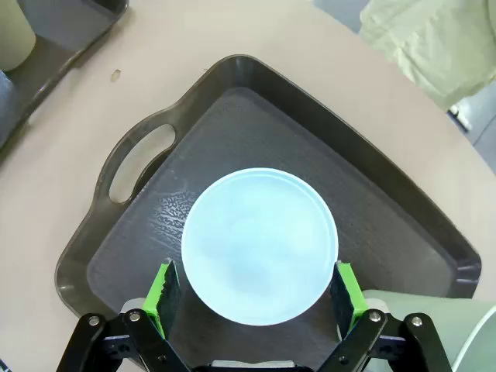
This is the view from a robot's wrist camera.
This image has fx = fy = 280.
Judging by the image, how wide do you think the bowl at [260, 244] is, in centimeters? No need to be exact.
Probably around 11 cm.

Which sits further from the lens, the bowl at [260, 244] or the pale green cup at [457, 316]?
Probably the bowl.

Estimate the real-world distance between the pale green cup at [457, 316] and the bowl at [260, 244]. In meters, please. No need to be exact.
Close to 0.14 m.

